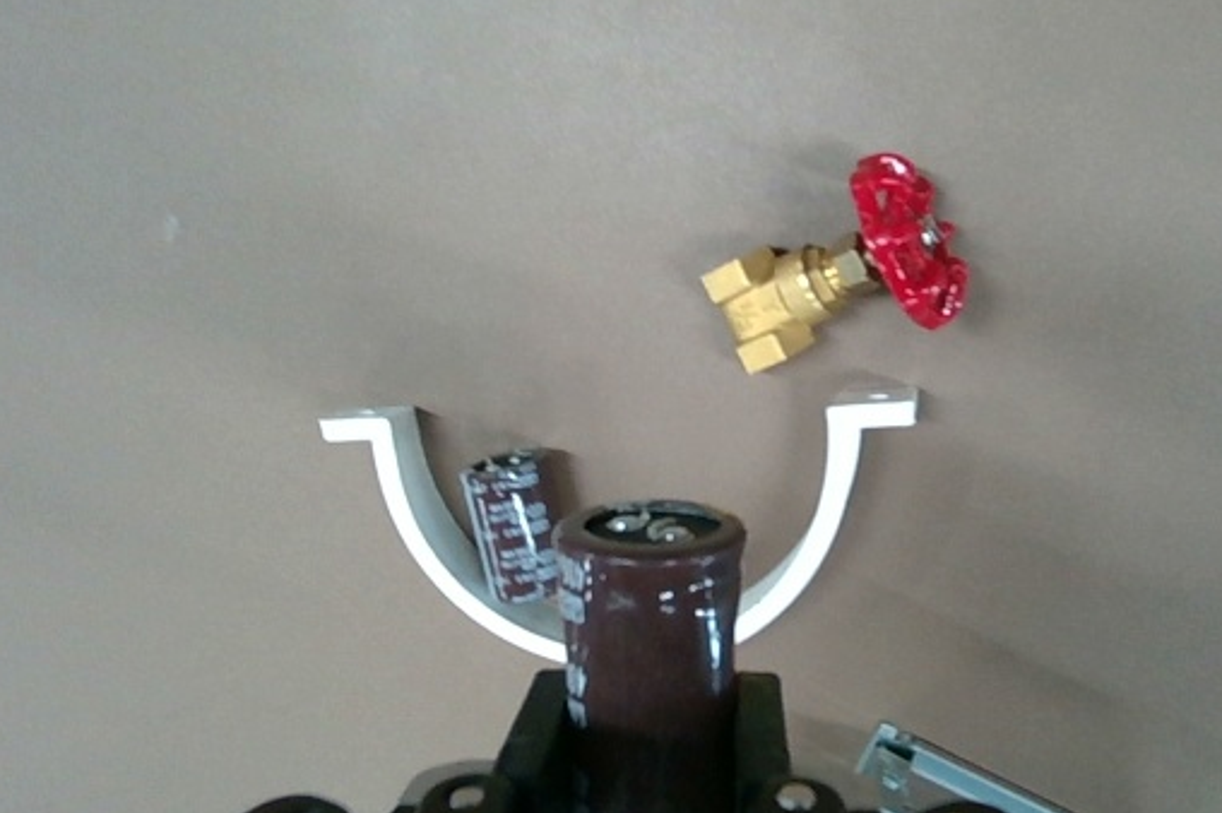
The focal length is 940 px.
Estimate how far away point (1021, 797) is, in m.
0.316
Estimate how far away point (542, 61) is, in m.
0.298
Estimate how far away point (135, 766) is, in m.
0.396
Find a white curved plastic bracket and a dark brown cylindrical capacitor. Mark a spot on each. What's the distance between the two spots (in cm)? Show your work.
White curved plastic bracket: at (429, 515), depth ≈ 32.6 cm
Dark brown cylindrical capacitor: at (650, 708), depth ≈ 14.2 cm
Offset in the image plane ≈ 9.0 cm
Depth offset = 32.6 - 14.2 = 18.4 cm
Straight-line distance = √(offset in the image plane² + depth offset²) = √(9.0² + 18.4²) = 20.5 cm
